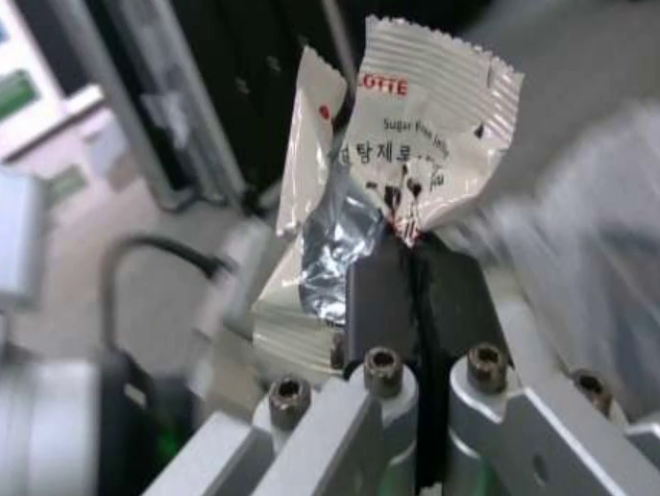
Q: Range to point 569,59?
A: around 1.27m
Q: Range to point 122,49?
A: around 1.59m
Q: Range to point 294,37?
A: around 1.33m
